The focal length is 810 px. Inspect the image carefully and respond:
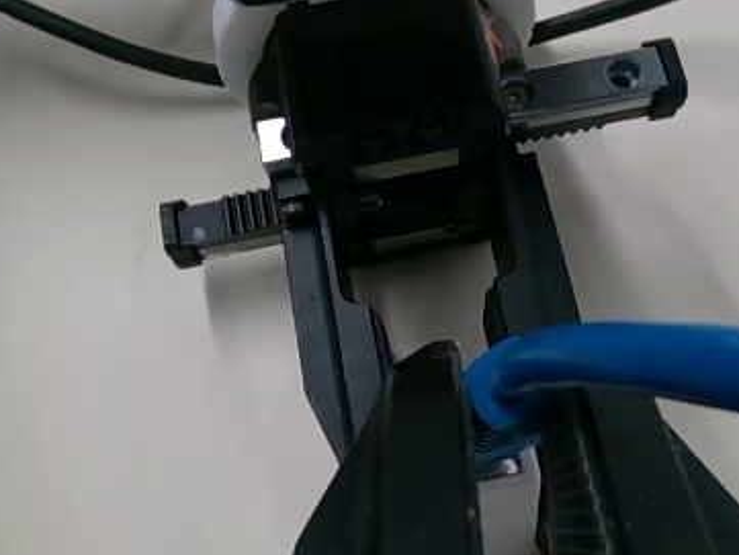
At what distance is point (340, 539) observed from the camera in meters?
0.067

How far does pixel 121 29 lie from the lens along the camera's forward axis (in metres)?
0.237

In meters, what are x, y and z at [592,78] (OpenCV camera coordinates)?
(0.038, -0.034, 0.138)

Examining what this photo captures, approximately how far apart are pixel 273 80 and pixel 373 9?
0.022 metres

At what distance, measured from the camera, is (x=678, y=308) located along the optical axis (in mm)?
175

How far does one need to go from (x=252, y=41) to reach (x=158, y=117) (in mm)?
82

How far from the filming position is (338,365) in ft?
0.415

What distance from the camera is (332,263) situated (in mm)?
133

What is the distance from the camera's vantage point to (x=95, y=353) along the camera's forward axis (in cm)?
18.4

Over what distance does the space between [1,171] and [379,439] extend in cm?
17.6

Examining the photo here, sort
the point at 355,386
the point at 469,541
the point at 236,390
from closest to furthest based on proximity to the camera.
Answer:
the point at 469,541, the point at 355,386, the point at 236,390

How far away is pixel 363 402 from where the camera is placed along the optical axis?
124 mm

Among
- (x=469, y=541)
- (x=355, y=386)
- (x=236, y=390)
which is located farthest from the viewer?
(x=236, y=390)

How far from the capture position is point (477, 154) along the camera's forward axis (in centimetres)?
13.4

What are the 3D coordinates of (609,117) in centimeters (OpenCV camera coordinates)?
(4.2, -2.8, 14.1)

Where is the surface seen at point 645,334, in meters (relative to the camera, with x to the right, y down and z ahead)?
(0.021, 0.004, 0.059)

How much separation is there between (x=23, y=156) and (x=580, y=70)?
150 millimetres

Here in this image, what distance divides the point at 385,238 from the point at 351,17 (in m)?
0.047

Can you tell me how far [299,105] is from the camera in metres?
0.130

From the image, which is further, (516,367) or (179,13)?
(179,13)

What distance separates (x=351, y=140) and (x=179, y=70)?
0.330 ft

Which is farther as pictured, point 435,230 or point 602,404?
point 435,230
